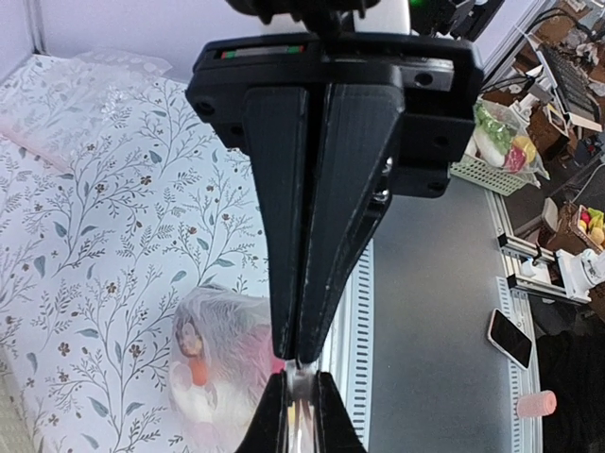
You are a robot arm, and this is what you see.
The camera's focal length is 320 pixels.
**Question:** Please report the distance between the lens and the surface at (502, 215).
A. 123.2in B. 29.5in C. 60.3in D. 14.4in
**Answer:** B

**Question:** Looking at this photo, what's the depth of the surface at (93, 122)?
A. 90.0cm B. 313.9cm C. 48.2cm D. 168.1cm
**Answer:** C

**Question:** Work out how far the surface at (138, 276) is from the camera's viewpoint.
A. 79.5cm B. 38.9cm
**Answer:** B

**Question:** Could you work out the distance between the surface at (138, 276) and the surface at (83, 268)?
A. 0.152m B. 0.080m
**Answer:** B

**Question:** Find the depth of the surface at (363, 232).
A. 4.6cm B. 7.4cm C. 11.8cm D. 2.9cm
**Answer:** C

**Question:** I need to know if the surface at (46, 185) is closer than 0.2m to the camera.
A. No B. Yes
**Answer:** A

